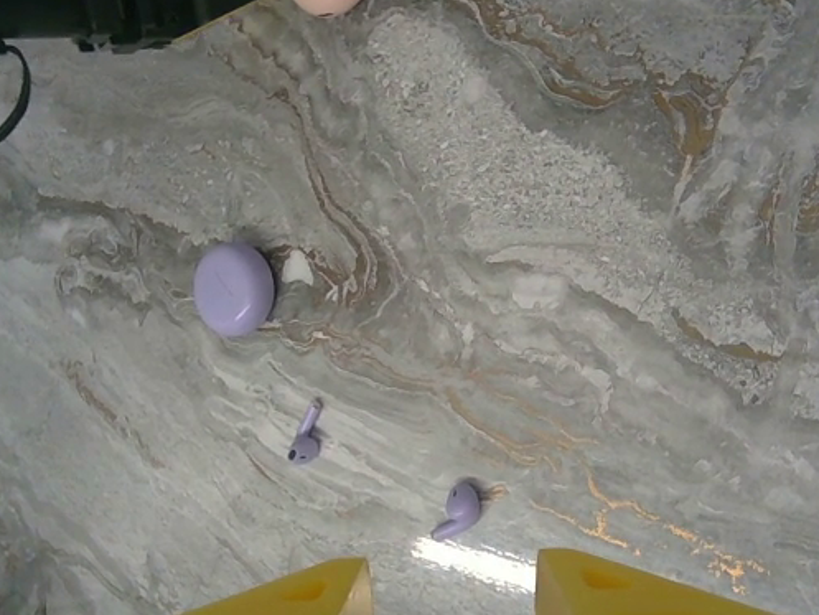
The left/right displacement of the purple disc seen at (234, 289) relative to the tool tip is eleven centimetres left.
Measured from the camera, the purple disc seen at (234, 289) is thirty-three centimetres away.
